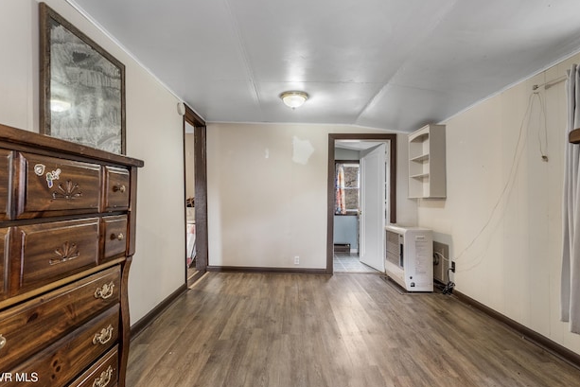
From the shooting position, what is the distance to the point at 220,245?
4.00 meters

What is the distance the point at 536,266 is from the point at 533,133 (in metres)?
1.08

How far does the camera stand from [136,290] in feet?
7.18

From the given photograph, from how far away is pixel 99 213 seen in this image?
101 centimetres

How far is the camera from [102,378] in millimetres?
1040

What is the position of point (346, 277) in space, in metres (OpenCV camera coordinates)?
(0.82, 1.22, 3.84)

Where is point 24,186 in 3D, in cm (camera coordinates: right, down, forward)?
(-70, -2, 71)

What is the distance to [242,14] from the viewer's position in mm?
1598

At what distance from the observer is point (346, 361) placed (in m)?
1.84

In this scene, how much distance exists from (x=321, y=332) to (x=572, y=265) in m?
1.78

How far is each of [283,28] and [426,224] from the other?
3205mm

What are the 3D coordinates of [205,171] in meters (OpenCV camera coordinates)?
(-1.25, -0.32, 3.97)

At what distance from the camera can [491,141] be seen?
8.55ft

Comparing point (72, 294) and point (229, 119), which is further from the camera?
point (229, 119)

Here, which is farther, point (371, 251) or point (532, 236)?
point (371, 251)

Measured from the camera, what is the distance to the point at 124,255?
117cm

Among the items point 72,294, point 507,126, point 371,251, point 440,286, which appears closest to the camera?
point 72,294

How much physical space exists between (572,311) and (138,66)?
360 centimetres

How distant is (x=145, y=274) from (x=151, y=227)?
41cm

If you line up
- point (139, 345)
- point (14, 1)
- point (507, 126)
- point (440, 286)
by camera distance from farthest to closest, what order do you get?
point (440, 286), point (507, 126), point (139, 345), point (14, 1)

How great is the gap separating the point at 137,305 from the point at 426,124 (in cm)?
387

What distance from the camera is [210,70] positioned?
2.32 meters

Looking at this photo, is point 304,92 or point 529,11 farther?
point 304,92
